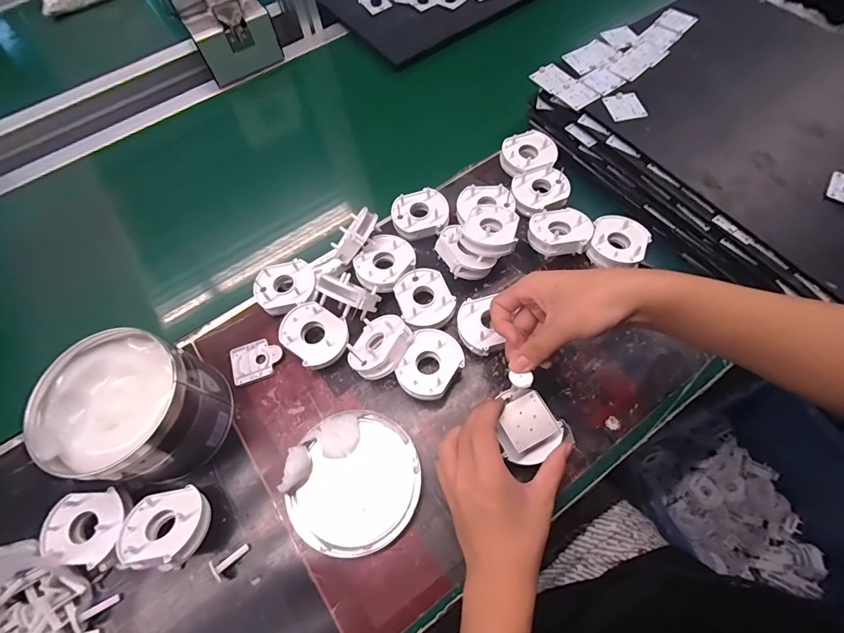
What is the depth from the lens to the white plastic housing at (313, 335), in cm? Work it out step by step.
Edge pixels: (288, 312), (339, 359)
Real size parallel to the image plane: about 7.7 cm
Size in the image = sqrt((339 - 288)^2 + (359 - 312)^2) = 69 px
Focal length: about 400 px
Distance = focal length * real size / size in the image = 400 * 7.7 / 69 = 44.6 cm
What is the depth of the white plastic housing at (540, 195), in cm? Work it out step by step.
Edge pixels: (514, 200), (570, 182)
Real size parallel to the image plane: about 7.3 cm
Size in the image = sqrt((570 - 514)^2 + (200 - 182)^2) = 59 px
Distance = focal length * real size / size in the image = 400 * 7.3 / 59 = 49.5 cm
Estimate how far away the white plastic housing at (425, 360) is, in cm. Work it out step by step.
Edge pixels: (446, 333), (414, 398)
Real size parallel to the image plane: about 7.7 cm
Size in the image = sqrt((446 - 414)^2 + (398 - 333)^2) = 72 px
Distance = focal length * real size / size in the image = 400 * 7.7 / 72 = 42.8 cm
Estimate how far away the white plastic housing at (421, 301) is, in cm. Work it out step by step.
Edge pixels: (395, 298), (456, 298)
Real size parallel to the image plane: about 6.8 cm
Size in the image = 456 - 395 = 61 px
Distance = focal length * real size / size in the image = 400 * 6.8 / 61 = 44.6 cm
